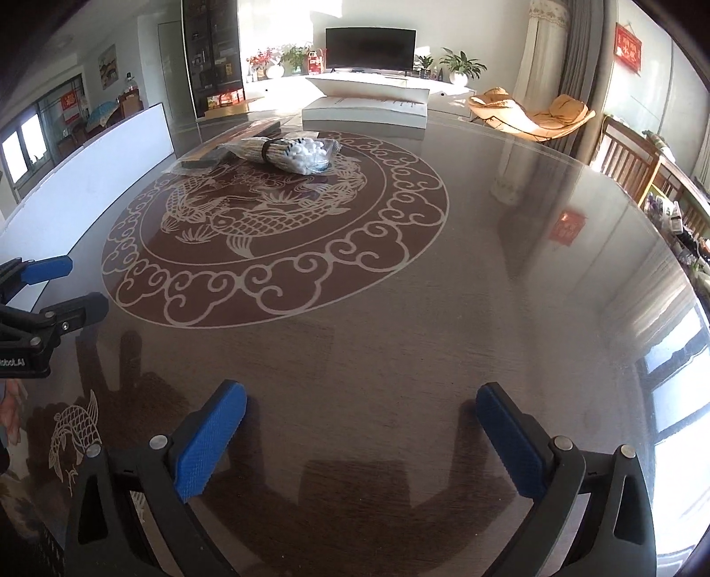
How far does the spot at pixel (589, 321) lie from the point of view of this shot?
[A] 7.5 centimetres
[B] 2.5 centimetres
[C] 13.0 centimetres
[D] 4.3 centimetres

C

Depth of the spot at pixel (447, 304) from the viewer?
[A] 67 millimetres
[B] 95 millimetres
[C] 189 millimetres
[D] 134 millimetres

D

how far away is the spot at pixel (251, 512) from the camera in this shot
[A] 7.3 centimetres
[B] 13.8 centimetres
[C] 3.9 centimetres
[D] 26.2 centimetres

A

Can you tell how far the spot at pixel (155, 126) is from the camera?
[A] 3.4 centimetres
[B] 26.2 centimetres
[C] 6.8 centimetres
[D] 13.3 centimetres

B

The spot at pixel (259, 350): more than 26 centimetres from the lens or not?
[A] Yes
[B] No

B

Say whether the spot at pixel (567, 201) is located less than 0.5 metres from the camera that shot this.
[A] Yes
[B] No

A

